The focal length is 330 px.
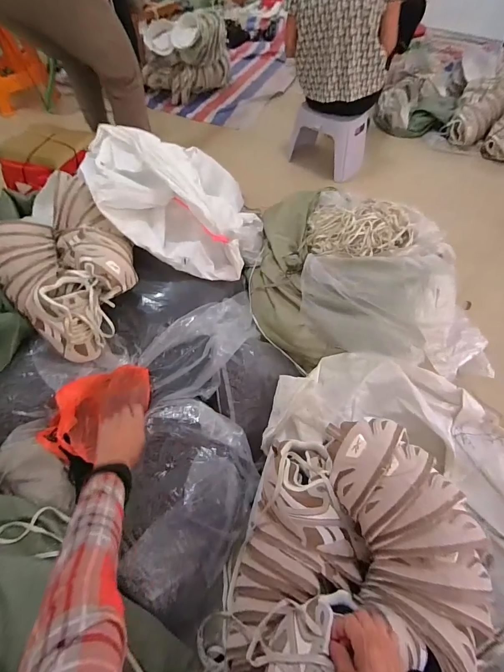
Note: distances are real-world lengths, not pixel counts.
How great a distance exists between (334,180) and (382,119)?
2.170 ft

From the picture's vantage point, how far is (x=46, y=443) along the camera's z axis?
2.411 feet

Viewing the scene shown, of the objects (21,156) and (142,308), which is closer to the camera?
(142,308)

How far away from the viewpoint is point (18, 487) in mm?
697

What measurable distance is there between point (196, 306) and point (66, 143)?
0.88 meters

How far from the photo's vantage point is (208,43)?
1906 millimetres

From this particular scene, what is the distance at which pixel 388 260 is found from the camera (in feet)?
2.92

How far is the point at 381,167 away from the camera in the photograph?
79.29 inches

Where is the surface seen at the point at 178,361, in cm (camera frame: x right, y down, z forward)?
(-20.0, 7.0, 89.3)

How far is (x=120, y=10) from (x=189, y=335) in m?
2.24

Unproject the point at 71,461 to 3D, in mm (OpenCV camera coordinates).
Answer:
(-400, 277, 731)

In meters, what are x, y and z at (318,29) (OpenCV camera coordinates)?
(0.244, -1.131, 1.218)

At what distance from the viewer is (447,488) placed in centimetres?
49.2

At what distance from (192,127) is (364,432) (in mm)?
1974

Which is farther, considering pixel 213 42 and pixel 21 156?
pixel 213 42

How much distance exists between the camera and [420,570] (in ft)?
1.53

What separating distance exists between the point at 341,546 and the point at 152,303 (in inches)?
28.49

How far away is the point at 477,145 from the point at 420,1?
3.033ft

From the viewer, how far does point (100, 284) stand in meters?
0.82

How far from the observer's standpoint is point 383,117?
71.80 inches

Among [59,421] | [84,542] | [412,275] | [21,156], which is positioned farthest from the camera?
[21,156]

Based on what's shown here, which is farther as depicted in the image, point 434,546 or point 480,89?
point 480,89

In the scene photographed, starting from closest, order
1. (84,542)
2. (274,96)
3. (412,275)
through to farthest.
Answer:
(84,542) → (412,275) → (274,96)
